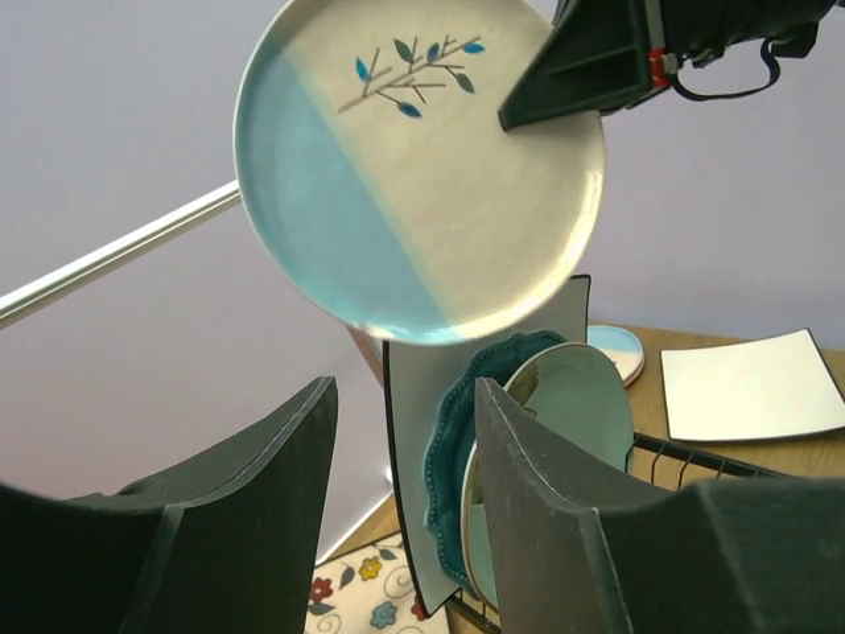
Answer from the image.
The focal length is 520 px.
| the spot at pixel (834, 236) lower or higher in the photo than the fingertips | Higher. |
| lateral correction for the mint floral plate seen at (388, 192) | Left. |
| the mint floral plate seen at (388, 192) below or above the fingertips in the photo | Above. |
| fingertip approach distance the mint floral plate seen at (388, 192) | 6.0 in. |
